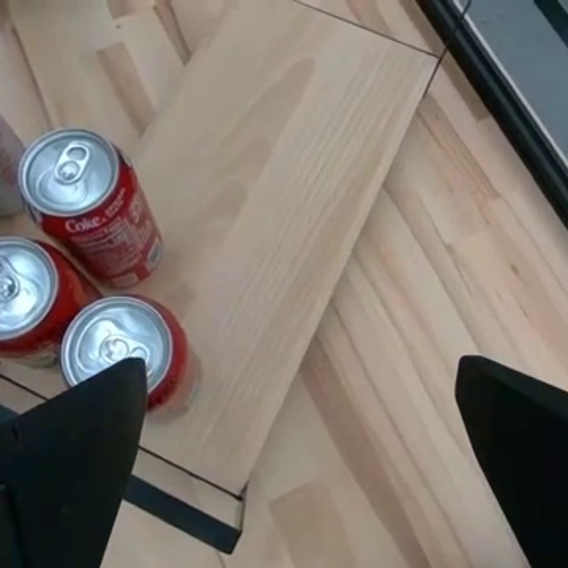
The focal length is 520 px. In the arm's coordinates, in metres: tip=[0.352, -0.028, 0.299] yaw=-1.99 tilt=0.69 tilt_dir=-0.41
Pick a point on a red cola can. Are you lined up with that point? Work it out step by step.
Red cola can: at (19, 292)
Where the gripper would land if it went straight down: (276, 438)
Gap right in the image ≈ -0.134 m
Gap up in the image ≈ 0.063 m
Image right, in the arm's axes = (cos(yaw), sin(yaw)) = (cos(-1.99), sin(-1.99)) = (-0.407, -0.913)
Image up, in the arm's axes = (-sin(yaw), cos(yaw)) = (0.913, -0.407)
Move = gap right × image right + gap up × image up = -0.134 × (-0.407, -0.913) + 0.063 × (0.913, -0.407) = (0.112, 0.097) m
Goal = tip + move = (0.352, -0.028) + (0.112, 0.097) = (0.464, 0.069) m
Distance to move = √(0.112² + 0.097²) = 0.148 m
Lined up (within 0.02 m)? 0.148 ≥ 0.02, so no
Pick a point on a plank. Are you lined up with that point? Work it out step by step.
Plank: at (265, 155)
Where the gripper would land if it went straight down: (276, 438)
Gap right in the image ≈ -0.008 m
Gap up in the image ≈ 0.222 m
Image right, in the arm's axes = (cos(yaw), sin(yaw)) = (cos(-1.99), sin(-1.99)) = (-0.407, -0.913)
Image up, in the arm's axes = (-sin(yaw), cos(yaw)) = (0.913, -0.407)
Move = gap right × image right + gap up × image up = -0.008 × (-0.407, -0.913) + 0.222 × (0.913, -0.407) = (0.206, -0.083) m
Goal = tip + move = (0.352, -0.028) + (0.206, -0.083) = (0.558, -0.111) m
Distance to move = √(0.206² + (-0.083)²) = 0.222 m
Lined up (within 0.02 m)? 0.222 ≥ 0.02, so no
